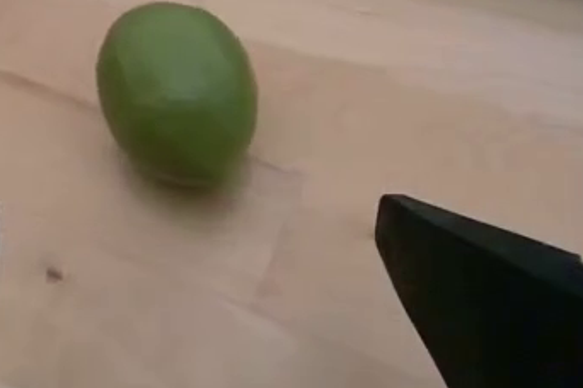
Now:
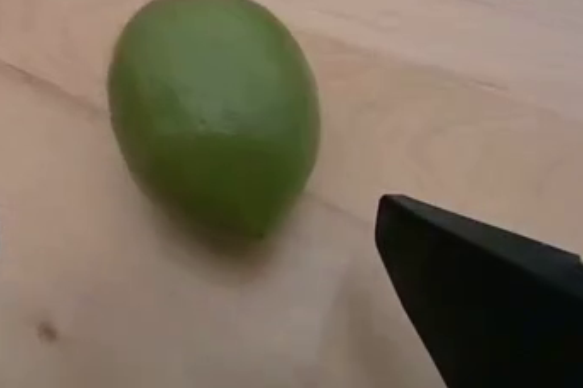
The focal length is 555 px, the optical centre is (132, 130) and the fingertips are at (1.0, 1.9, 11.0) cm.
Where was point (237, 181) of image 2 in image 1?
[200, 135]
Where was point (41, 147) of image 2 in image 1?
[36, 133]
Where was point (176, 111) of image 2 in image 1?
[151, 85]
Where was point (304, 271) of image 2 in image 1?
[253, 211]
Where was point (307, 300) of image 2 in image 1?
[258, 236]
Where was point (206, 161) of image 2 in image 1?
[175, 120]
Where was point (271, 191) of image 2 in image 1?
[224, 144]
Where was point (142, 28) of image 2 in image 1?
[124, 28]
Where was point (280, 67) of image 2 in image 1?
[227, 54]
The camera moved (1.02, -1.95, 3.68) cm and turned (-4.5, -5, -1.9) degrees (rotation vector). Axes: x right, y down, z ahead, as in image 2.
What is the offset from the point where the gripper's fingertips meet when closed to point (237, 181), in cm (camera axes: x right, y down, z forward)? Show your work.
Match in image 1: (200, 135)
Lens distortion: small
Corrected for the turn = (200, 135) rotated by (4.5, 5, 1.9) degrees = (251, 94)
Disparity in y = 94 − 181 = -87 px
Pixels from centre = 94 − 130 = -36 px
Depth = (focal length × move down − pixels from centre × move ahead) / disparity = (555 × (-1.95) − (-36) × 3.68) / (-87) = (-1082.25 − (-132.48)) / (-87) = -949.77 / (-87) = 10.9 cm
Right of the camera = (x − centre x) × depth / focal length = (237 − 132) × 10.9 / 555 = 2.1 cm
Down from the camera = (y − centre y) × depth / focal length = (181 − 130) × 10.9 / 555 = 1.0 cm
Offset = (right, down, depth) − fingertips = (2.1, 1.0, 10.9) − (1.0, 1.9, 11.0) = (1.1, -0.9, -0.1) cm
Between the fingers? yes
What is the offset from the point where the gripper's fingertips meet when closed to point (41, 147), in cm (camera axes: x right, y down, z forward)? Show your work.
Match in image 1: (36, 133)
Lens distortion: small
Corrected for the turn = (36, 133) rotated by (4.5, 5, 1.9) degrees = (86, 87)
Disparity in y = 87 − 147 = -60 px
Pixels from centre = 87 − 130 = -43 px
Depth = (focal length × move down − pixels from centre × move ahead) / disparity = (555 × (-1.95) − (-43) × 3.68) / (-60) = (-1082.25 − (-158.24)) / (-60) = -924.01 / (-60) = 15.4 cm
Right of the camera = (x − centre x) × depth / focal length = (41 − 132) × 15.4 / 555 = -2.5 cm
Down from the camera = (y − centre y) × depth / focal length = (147 − 130) × 15.4 / 555 = 0.5 cm
Offset = (right, down, depth) − fingertips = (-2.5, 0.5, 15.4) − (1.0, 1.9, 11.0) = (-3.5, -1.4, 4.4) cm
Between the fingers? no
